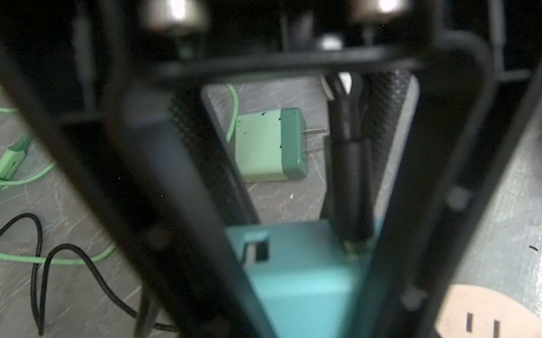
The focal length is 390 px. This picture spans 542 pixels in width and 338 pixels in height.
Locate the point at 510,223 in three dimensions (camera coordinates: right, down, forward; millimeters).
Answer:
(146, 30, 231)

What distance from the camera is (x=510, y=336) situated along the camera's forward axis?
19.5 centimetres

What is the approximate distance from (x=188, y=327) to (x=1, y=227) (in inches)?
12.74

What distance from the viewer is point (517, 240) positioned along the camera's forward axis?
22.8 centimetres

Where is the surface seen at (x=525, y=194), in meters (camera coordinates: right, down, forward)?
(0.158, 0.015, 0.233)

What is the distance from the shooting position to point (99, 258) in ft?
0.95

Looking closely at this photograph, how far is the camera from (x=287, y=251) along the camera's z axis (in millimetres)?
70

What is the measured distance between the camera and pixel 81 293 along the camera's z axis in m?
0.29

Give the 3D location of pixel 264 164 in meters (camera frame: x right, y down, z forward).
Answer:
(-0.003, -0.004, 0.252)

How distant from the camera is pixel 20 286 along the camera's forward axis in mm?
303

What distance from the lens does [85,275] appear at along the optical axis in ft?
0.96

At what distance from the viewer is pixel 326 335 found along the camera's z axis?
6.3 centimetres

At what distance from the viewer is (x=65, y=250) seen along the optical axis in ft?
0.99
